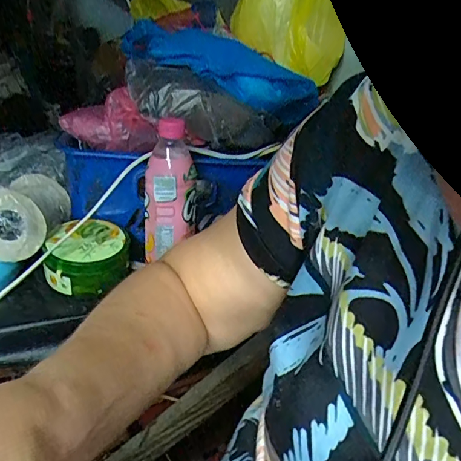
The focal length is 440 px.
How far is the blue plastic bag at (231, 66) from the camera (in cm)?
61.3
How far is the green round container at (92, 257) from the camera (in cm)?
56.2
